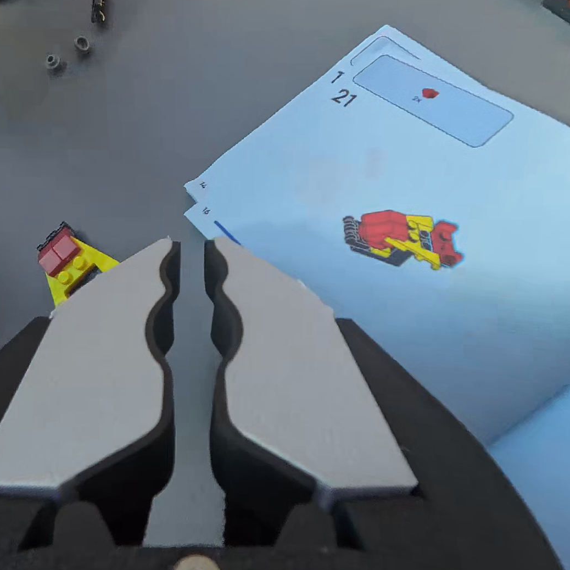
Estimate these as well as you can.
In this image, the depth of the point at <135, 371> is roughly 7.7 cm.
The range from the camera to the point at <228, 521> is 15.0 cm.
As the crow flies, the point at <135, 371> to the point at <296, 23> is 17.2 cm.
The camera's distance to the point at <536, 348> comes out to 14.4 cm.
From the viewpoint of this photo, the point at <296, 23> is 19.0 cm away.
Measured from the camera, the closer of the point at <68, 110> and the point at <383, 431> is the point at <383, 431>.
The range from the camera to the point at <170, 512> is 15.2 cm.
